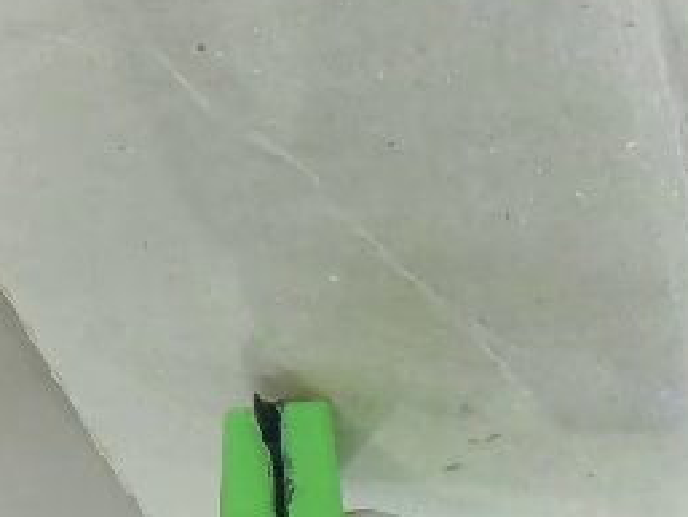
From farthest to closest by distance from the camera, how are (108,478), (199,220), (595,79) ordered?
(108,478), (199,220), (595,79)

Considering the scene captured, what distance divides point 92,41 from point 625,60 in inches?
2.62

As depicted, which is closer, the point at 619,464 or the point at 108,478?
the point at 619,464

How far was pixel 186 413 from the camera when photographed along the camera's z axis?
155 mm

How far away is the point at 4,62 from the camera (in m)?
0.126

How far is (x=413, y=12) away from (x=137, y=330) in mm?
69

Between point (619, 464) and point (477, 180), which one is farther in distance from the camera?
point (619, 464)

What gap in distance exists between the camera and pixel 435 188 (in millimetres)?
119

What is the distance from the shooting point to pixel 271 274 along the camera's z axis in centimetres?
13.4

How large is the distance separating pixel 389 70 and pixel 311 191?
21mm

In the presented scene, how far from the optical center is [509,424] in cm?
13.8

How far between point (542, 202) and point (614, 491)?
5.1cm

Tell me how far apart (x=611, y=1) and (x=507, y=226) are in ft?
0.102

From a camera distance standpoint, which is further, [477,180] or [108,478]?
[108,478]

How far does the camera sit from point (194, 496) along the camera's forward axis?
0.167 meters

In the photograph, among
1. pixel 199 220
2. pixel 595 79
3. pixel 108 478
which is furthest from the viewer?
pixel 108 478

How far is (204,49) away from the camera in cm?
11.7

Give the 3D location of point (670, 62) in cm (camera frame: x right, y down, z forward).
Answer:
(3.8, -2.1, 10.5)

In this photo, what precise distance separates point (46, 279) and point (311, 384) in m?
0.044

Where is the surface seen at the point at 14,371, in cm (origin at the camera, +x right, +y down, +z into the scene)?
(-7.9, 2.8, 22.4)

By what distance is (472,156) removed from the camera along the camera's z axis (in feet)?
0.378

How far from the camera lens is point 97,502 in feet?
0.812

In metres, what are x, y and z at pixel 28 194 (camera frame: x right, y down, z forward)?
(-0.047, -0.009, 0.138)
